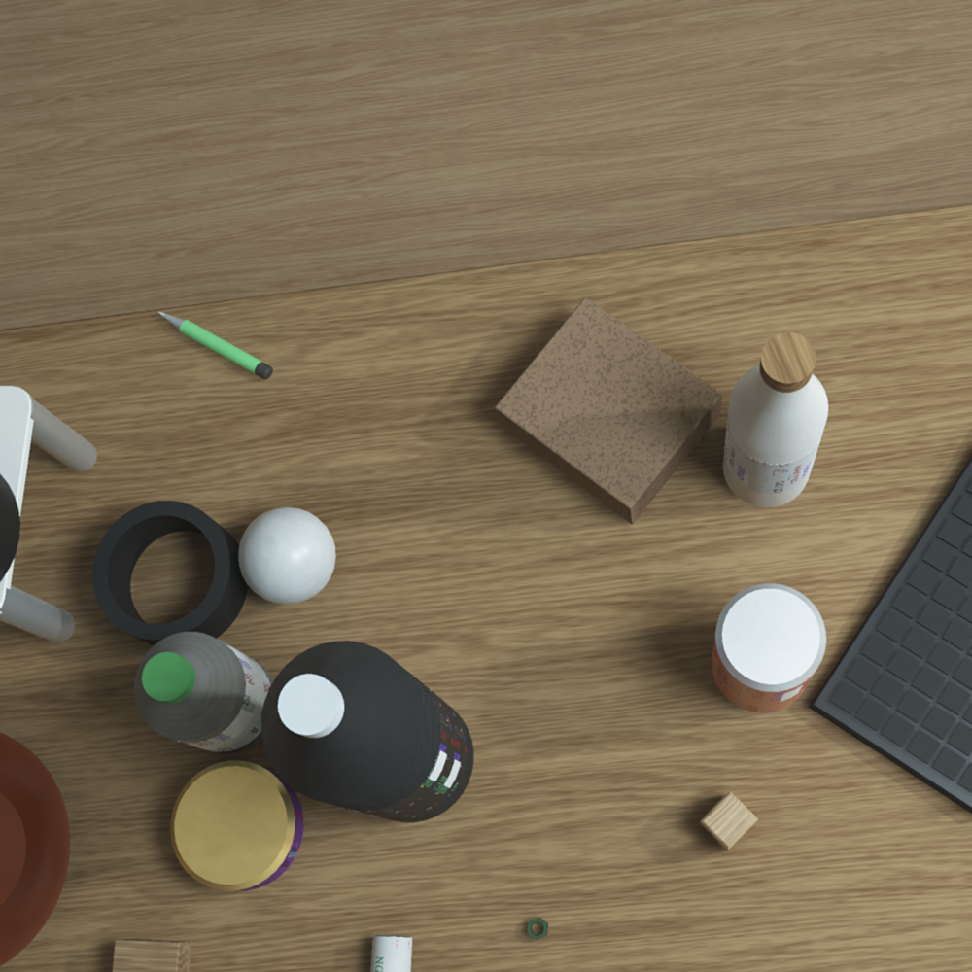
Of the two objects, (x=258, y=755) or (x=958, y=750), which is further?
(x=258, y=755)

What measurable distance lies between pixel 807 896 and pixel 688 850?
0.081 meters

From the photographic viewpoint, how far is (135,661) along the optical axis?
1.124 m

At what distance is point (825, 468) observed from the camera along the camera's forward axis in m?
1.100

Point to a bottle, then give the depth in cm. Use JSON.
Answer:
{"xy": [775, 424], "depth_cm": 94.1}

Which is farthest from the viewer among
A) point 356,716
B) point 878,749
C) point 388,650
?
point 388,650

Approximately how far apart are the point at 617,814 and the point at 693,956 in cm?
10.3

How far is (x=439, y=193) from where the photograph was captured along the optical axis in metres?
2.193

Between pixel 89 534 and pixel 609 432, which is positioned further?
pixel 89 534

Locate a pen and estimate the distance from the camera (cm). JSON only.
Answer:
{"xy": [221, 346], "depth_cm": 116.5}

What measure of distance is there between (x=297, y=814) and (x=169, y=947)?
0.390 ft

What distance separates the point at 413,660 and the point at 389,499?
0.385 feet

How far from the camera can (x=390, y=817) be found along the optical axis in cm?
100.7

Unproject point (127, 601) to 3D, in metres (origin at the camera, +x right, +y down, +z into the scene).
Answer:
(-0.253, 0.081, 1.122)

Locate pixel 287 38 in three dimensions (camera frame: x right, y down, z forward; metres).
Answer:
(-0.286, -0.644, 2.282)

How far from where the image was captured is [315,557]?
1.070m

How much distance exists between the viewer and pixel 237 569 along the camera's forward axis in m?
1.102

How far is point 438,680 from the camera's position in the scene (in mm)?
1095

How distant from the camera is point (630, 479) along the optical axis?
1065 millimetres
